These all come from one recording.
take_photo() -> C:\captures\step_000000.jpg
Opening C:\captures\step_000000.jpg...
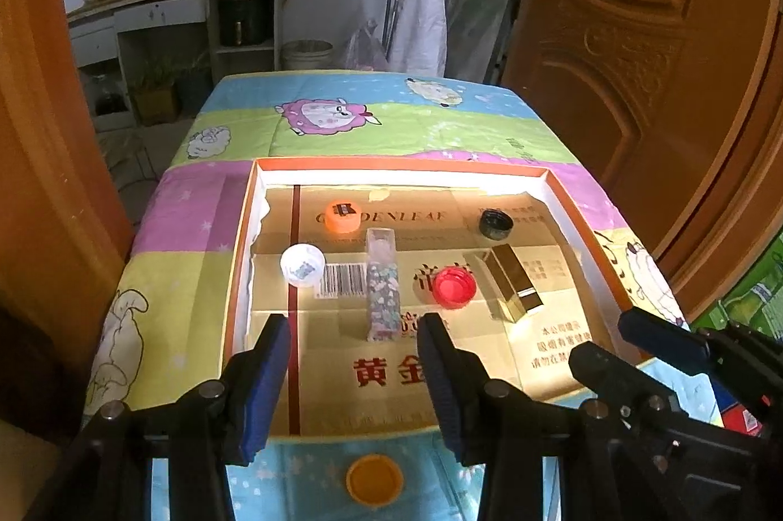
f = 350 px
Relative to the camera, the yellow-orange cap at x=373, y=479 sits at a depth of 6.0 inches.
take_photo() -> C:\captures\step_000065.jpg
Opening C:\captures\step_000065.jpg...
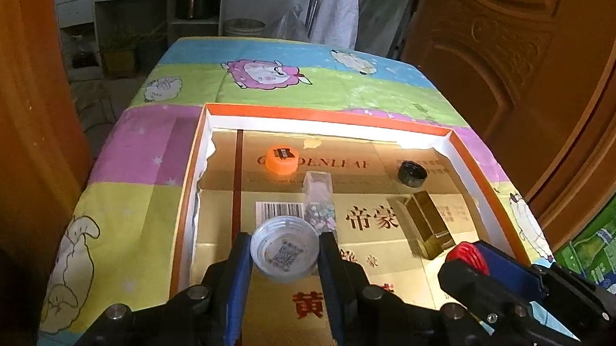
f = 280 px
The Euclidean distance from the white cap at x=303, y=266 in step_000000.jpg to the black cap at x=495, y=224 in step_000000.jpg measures 6.6 inches.
